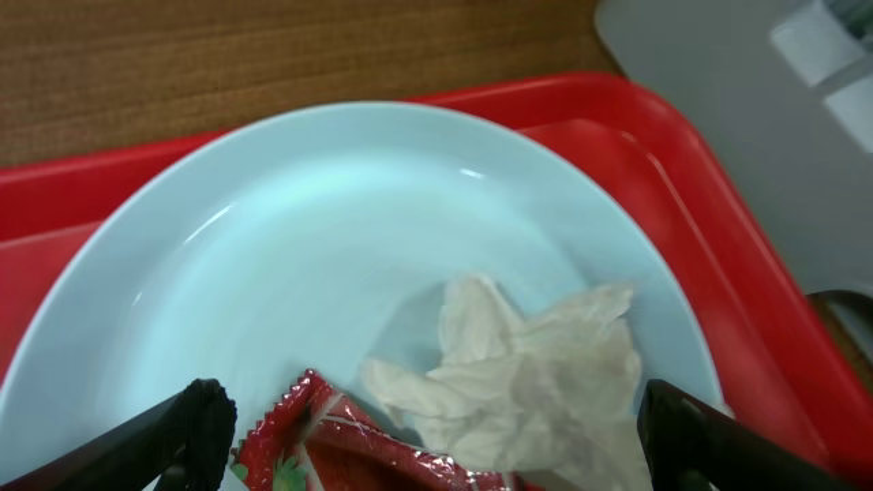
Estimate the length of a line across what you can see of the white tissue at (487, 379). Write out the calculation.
True span ≈ 7.4 cm
Edge pixels: (363, 372), (634, 389)
Span in the image = √((634 - 363)² + (389 - 372)²) = 272 px
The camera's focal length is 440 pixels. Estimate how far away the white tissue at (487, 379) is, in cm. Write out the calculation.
Distance = focal length · true span / span in the image = 440 · 7.4 / 272 = 12.0 cm
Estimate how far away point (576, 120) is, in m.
0.193
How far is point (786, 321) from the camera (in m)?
0.168
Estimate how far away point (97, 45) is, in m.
0.156
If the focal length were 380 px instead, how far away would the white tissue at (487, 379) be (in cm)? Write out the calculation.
Distance = focal length · true span / span in the image = 380 · 7.4 / 272 = 10.3 cm
